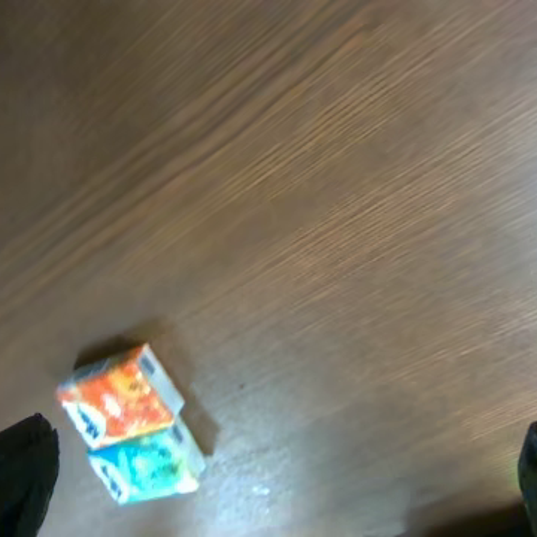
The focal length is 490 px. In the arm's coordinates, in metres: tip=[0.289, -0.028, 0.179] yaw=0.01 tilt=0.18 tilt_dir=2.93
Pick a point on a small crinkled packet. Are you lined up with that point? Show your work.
Small crinkled packet: at (149, 467)
Going straight down, the gripper lands at: (350, 204)
Offset right in the picture ≈ -0.128 m
Offset up in the picture ≈ -0.189 m
Picture right, in the arm's axes = (cos(yaw), sin(yaw)) = (cos(0.01), sin(0.01)) = (1.000, 0.010)
Picture up, in the arm's axes = (-sin(yaw), cos(yaw)) = (-0.010, 1.000)
Move = offset right × picture right + offset up × picture up = -0.128 × (1.000, 0.010) + (-0.189) × (-0.010, 1.000) = (-0.126, -0.190) m
New position = tip + move = (0.289, -0.028) + (-0.126, -0.190) = (0.163, -0.218) m
Length of the move = √((-0.126)² + (-0.190)²) = 0.228 m
Lined up (within 0.02 m)? 0.228 ≥ 0.02, so no
